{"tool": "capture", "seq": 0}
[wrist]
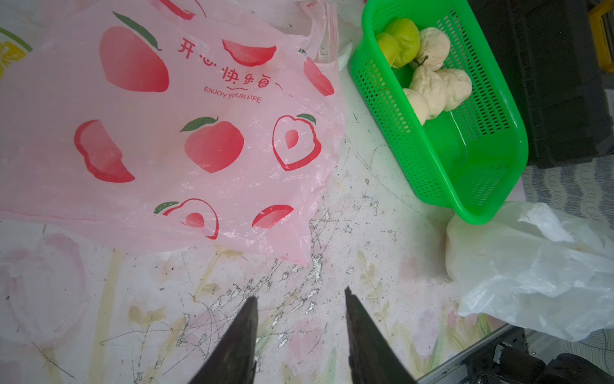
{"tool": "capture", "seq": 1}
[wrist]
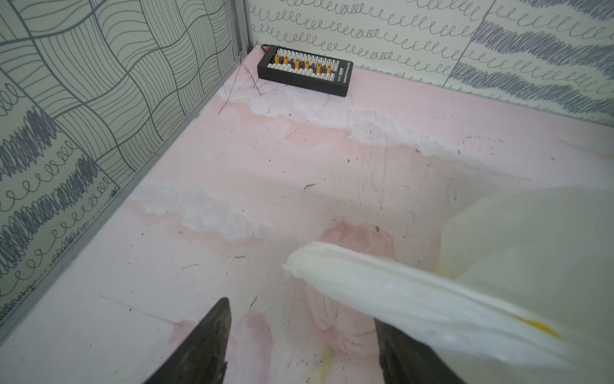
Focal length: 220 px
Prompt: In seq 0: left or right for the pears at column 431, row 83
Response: Right

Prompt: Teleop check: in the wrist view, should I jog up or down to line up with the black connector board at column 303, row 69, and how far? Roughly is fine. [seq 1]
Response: Up: 9 cm

